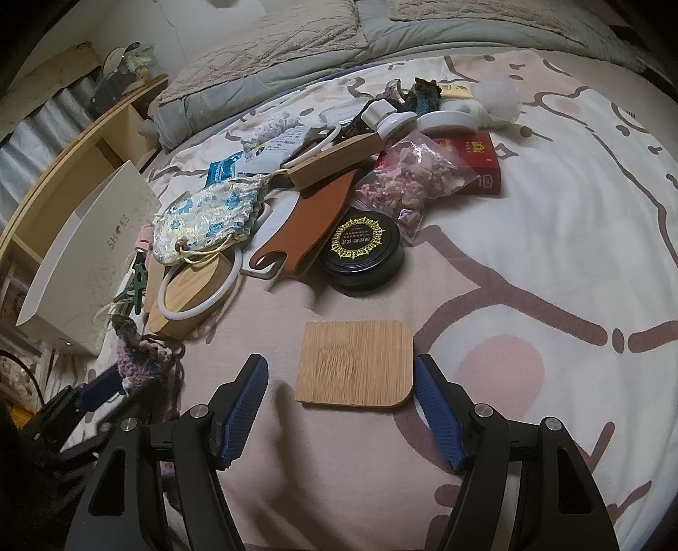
Which one's nearer, point x=381, y=205 or point x=340, y=271?
Options: point x=381, y=205 | point x=340, y=271
=> point x=340, y=271
Does point x=554, y=367 appear deeper in the image than point x=490, y=259?
Options: No | Yes
=> No
I wonder if point x=144, y=307 is further away from the camera than point x=236, y=349.
Options: No | Yes
=> Yes
